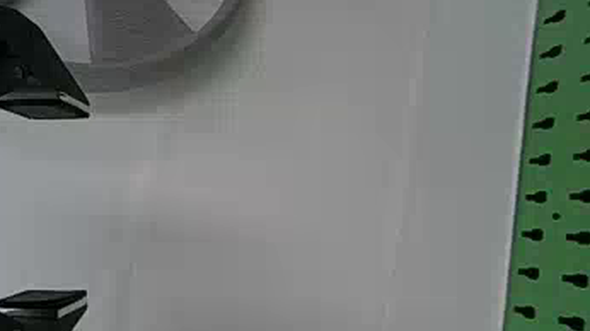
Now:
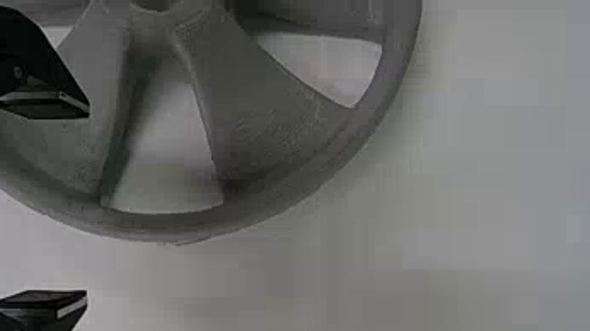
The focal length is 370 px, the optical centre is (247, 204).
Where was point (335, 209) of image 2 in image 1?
[176, 105]
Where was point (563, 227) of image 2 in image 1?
[316, 152]
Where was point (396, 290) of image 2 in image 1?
[209, 171]
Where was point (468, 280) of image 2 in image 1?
[256, 174]
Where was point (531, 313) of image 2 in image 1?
[290, 201]
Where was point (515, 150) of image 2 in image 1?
[298, 98]
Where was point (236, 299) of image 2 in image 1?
[88, 155]
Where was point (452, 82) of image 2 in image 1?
[269, 44]
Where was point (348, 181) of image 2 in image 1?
[189, 89]
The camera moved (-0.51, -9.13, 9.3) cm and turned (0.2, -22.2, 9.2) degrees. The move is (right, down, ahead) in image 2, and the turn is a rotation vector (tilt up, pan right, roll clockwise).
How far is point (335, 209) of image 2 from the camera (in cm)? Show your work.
In image 1: (176, 105)
Lens distortion: small
Without the rotation = (176, 105) rotated by (-0.2, 22.2, -9.2) degrees = (306, 108)
Parallax in y = 108 - 209 = -101 px
Pixels from centre = 108 - 204 = -96 px
Depth = (focal length · move down - pixels from centre · move ahead) / parallax = (370 · (-9.13) - (-96) · 9.3) / (-101) = (-3378.1 - (-892.8)) / (-101) = -2485.3 / (-101) = 24.6 cm
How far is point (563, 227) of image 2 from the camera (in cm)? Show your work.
In image 1: (316, 152)
Lens distortion: small
Without the rotation = (316, 152) rotated by (-0.2, 22.2, -9.2) degrees = (473, 120)
Parallax in y = 120 - 227 = -107 px
Pixels from centre = 120 - 204 = -84 px
Depth = (focal length · move down - pixels from centre · move ahead) / parallax = (370 · (-9.13) - (-84) · 9.3) / (-107) = (-3378.1 - (-781.2)) / (-107) = -2596.9 / (-107) = 24.3 cm
